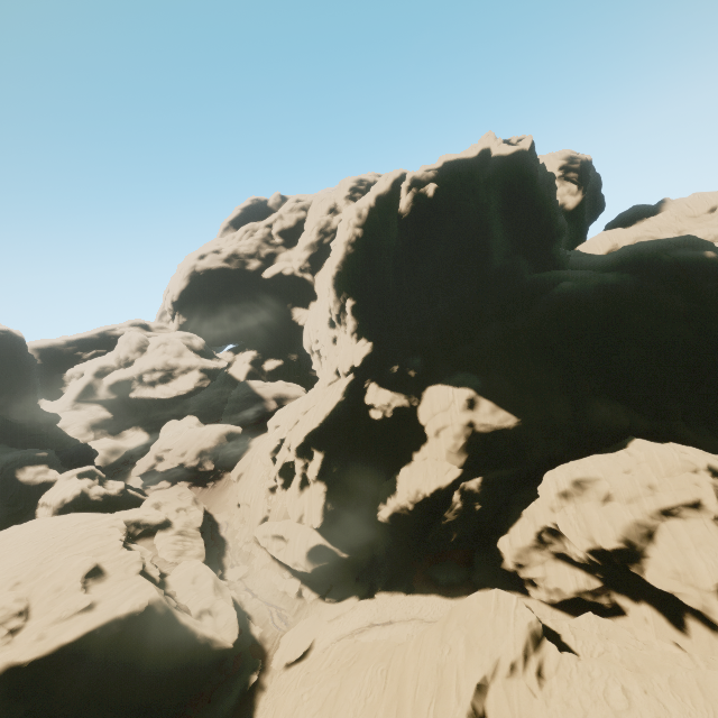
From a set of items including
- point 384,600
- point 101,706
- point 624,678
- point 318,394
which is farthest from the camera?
point 318,394

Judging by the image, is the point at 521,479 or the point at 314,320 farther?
the point at 314,320

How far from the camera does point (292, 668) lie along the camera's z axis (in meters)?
31.6

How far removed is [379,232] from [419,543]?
34807 mm

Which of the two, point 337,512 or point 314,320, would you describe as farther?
point 314,320

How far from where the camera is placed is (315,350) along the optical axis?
2584 inches

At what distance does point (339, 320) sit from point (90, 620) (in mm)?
37497

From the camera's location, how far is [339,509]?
4006 cm

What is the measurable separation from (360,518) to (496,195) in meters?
43.0

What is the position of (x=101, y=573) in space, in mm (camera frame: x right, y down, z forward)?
(-22928, 19131, 31969)

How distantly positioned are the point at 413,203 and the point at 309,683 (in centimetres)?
4106

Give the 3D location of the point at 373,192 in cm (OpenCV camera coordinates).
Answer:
(159, -1890, 4072)

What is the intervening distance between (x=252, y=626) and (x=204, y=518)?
22401mm

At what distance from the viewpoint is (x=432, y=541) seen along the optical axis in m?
35.8

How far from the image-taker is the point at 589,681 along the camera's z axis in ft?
44.9

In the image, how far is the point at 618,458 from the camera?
98.6 ft

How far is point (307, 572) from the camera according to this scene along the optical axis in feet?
128

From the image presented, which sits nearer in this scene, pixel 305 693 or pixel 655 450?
pixel 305 693

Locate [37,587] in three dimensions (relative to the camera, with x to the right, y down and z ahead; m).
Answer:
(-26.36, 18.72, 29.44)

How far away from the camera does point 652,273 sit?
40375 millimetres

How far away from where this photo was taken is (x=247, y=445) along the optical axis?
7438cm

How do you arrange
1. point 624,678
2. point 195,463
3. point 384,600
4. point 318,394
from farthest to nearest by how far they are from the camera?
point 195,463 > point 318,394 > point 384,600 > point 624,678

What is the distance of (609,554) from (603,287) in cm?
3007
